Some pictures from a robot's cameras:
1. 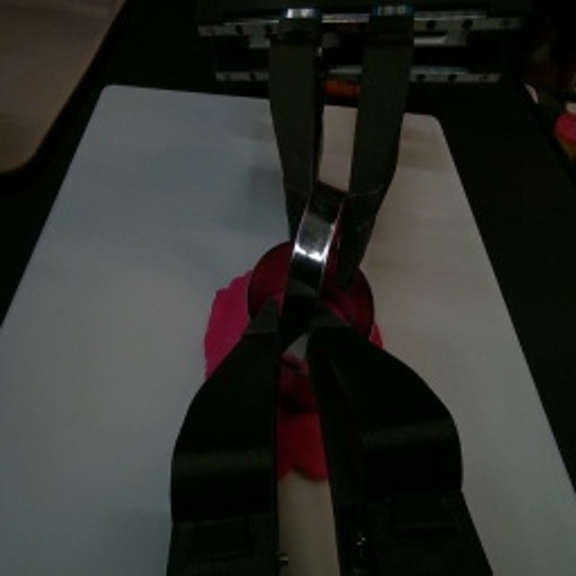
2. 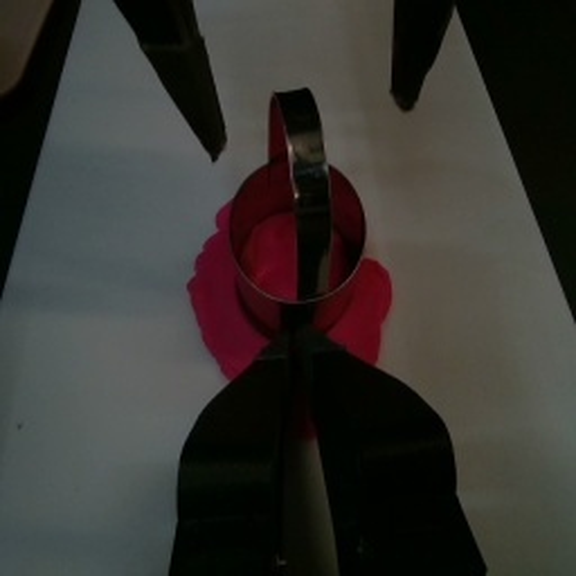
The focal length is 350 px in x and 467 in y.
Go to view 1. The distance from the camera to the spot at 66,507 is 0.120 m.
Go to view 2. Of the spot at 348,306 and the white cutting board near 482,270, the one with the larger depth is the white cutting board near 482,270.
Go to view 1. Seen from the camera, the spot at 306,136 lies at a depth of 0.151 m.
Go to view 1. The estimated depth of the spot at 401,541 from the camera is 0.066 m.
